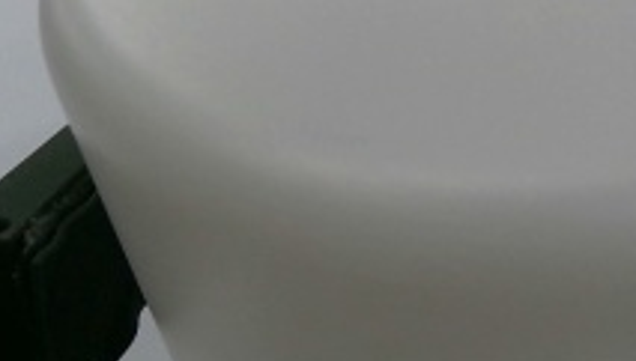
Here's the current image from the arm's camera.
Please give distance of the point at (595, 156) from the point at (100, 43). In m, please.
Approximately 0.038 metres.
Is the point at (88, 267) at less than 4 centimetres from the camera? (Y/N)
N
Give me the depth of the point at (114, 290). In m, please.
Roughly 0.083 metres from the viewpoint.
